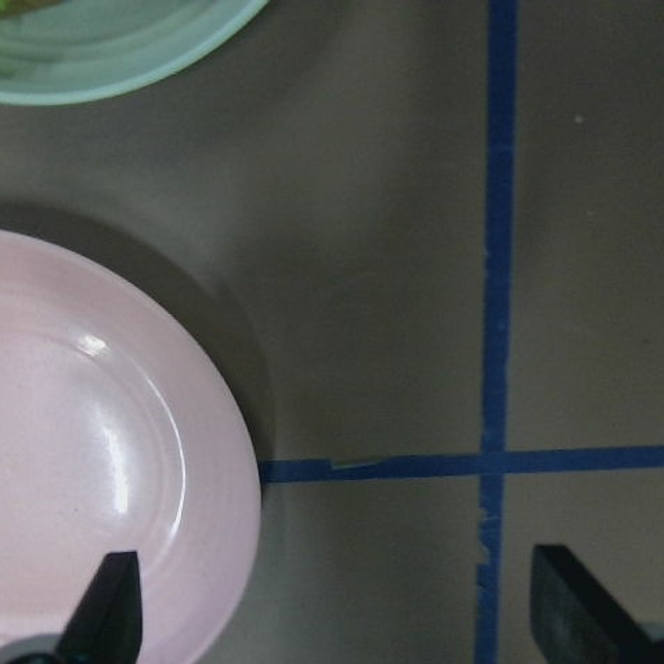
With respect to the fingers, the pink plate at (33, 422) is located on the left.
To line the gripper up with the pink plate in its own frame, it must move 1.3 centimetres up.
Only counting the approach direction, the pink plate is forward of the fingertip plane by 8.9 centimetres.
